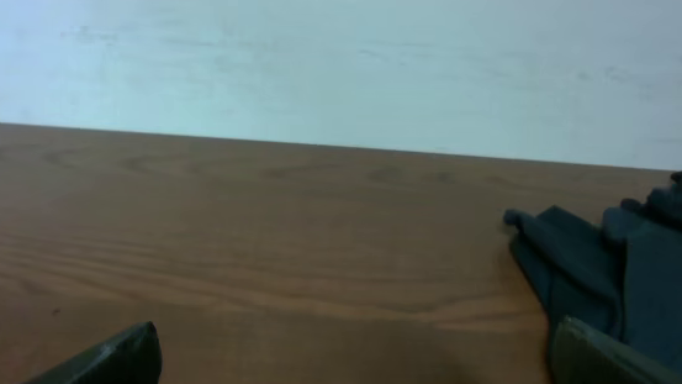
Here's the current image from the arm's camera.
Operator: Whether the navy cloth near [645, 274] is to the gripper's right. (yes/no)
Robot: yes
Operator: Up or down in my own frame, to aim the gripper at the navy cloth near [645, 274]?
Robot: down
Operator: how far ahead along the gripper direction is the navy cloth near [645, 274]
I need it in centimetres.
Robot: approx. 19.3cm
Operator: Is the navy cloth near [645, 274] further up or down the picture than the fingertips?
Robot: up
